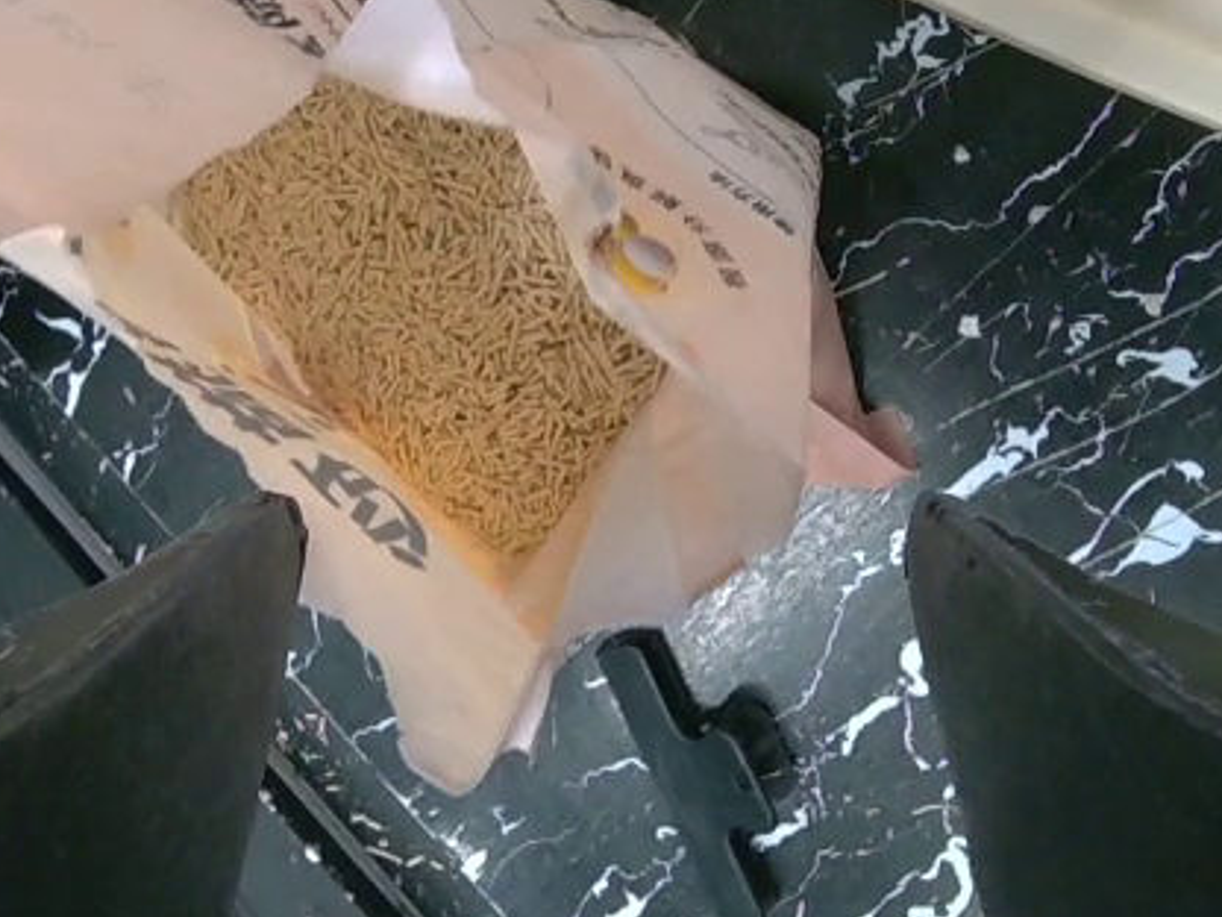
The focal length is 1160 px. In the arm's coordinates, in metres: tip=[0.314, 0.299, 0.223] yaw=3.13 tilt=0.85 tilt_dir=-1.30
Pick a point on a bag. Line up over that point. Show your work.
Bag: pixel (33, 42)
Going straight down, the gripper lands at: (817, 400)
Offset right in the picture ≈ -0.051 m
Offset up in the picture ≈ 0.057 m
Picture right, in the arm's axes = (cos(yaw), sin(yaw)) = (cos(3.13), sin(3.13)) = (-1.000, 0.012)
Picture up, in the arm's axes = (-sin(yaw), cos(yaw)) = (-0.012, -1.000)
Move = offset right × picture right + offset up × picture up = -0.051 × (-1.000, 0.012) + 0.057 × (-0.012, -1.000) = (0.050, -0.058) m
Goal = tip + move = (0.314, 0.299) + (0.050, -0.058) = (0.364, 0.241) m
Distance to move = √(0.050² + (-0.058)²) = 0.077 m
Lined up before moving (within 0.02 m)? 0.077 ≥ 0.02, so no
